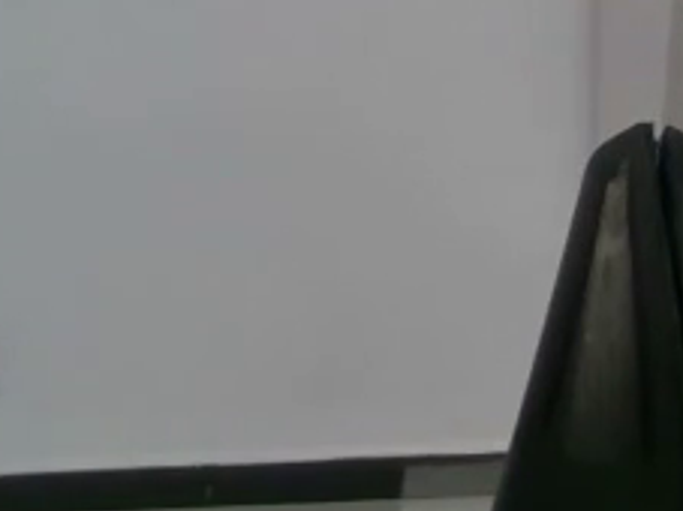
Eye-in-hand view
I want the one farther from the camera, the point at (x=182, y=470) or the point at (x=173, y=293). Answer in JSON.
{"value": "point at (x=182, y=470)"}
I want the one farther from the camera, the point at (x=329, y=464) or the point at (x=497, y=49). Answer in JSON.
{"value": "point at (x=329, y=464)"}
I want the one farther from the camera, the point at (x=293, y=244) or the point at (x=233, y=61). Answer in JSON.
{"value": "point at (x=293, y=244)"}
I want to know how far the point at (x=233, y=61) is from the point at (x=497, y=49). (Unit: centimetres) Answer in JSON.
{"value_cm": 15.0}
How far does the point at (x=287, y=440) lie from the point of view of this shot? (Unit: centimetres) Answer in JSON.
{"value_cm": 83.4}
Not the pixel distance, the real one: how far is the point at (x=329, y=464) from the point at (x=182, y=470)? (Unit: centimetres) Answer in JSON.
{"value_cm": 11.9}
